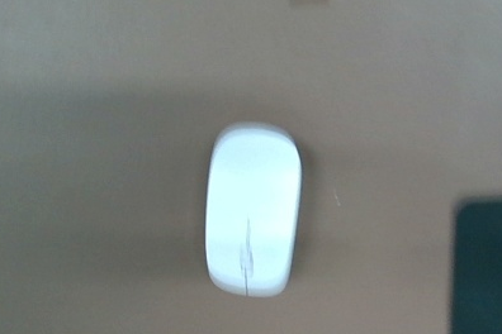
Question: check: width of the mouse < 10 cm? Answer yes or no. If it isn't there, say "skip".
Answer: yes

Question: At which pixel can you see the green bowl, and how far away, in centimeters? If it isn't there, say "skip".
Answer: skip

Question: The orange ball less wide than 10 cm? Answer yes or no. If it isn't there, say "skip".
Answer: skip

